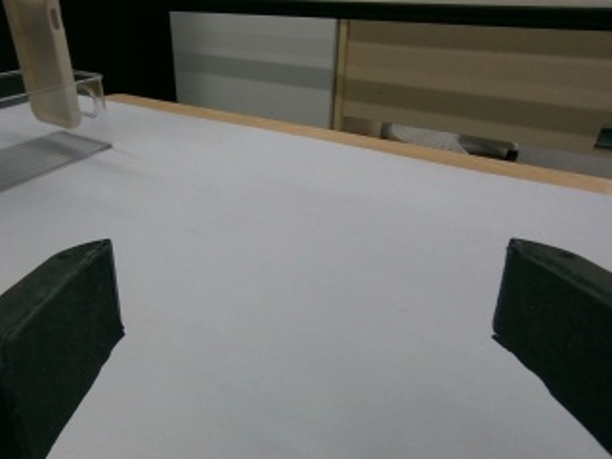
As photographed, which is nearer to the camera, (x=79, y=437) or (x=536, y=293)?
(x=536, y=293)

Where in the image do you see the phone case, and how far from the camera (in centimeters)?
[43, 62], 36.1 centimeters

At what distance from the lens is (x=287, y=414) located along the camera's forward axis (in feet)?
0.58

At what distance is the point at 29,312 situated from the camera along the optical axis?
60 mm

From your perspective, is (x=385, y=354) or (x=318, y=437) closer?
(x=318, y=437)

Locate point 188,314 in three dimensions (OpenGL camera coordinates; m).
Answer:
(-0.065, -0.047, -0.224)

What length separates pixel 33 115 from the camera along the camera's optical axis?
0.35 metres

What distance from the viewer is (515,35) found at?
122.5 cm

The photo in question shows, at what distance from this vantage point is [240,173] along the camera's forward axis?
0.38 m

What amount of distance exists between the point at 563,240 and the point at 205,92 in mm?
1684

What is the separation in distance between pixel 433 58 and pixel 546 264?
142.1 centimetres

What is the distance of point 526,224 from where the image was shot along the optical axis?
0.32 m

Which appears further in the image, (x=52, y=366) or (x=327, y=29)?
(x=327, y=29)

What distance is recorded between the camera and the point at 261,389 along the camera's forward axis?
0.19m

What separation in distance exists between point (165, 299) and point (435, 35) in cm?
134.2

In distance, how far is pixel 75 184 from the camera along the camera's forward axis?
1.147 feet

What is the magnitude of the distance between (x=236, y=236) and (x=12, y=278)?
0.14 m

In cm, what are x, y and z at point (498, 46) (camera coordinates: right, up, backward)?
(55.8, 53.4, -125.8)
